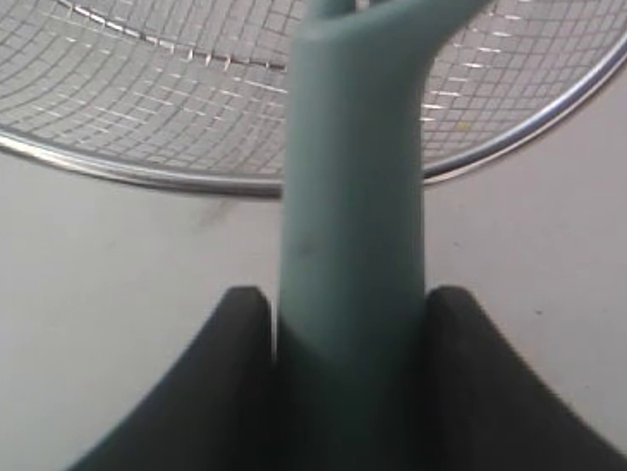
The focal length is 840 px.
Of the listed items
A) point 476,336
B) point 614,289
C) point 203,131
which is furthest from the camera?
point 203,131

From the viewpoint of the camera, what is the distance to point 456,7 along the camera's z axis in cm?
10.8

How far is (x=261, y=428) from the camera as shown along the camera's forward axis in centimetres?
10.6

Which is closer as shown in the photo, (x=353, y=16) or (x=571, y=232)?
(x=353, y=16)

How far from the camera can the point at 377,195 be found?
0.11m

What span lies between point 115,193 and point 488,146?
5.38 inches

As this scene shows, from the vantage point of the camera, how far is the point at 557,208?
264mm

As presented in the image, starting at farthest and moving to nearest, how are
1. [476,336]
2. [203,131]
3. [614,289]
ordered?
[203,131] → [614,289] → [476,336]

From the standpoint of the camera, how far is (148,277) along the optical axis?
0.930 ft

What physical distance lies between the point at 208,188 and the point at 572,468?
0.515 feet

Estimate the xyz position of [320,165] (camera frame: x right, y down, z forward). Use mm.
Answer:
(1, -9, 107)

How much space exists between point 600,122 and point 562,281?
0.05m

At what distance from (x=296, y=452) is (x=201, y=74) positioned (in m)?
0.20

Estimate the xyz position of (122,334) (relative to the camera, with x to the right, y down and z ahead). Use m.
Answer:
(-0.062, 0.032, 0.284)

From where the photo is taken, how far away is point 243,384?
0.315 ft

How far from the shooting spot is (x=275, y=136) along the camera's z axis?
10.95 inches

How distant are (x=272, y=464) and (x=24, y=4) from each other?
236 millimetres

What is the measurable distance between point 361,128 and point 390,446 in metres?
0.04

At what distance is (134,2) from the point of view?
290 mm

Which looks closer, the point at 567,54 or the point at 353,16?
the point at 353,16

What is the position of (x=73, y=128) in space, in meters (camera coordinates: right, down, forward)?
(-0.082, -0.037, 0.290)

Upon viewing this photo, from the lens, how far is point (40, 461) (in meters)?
0.29

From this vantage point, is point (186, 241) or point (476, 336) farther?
point (186, 241)
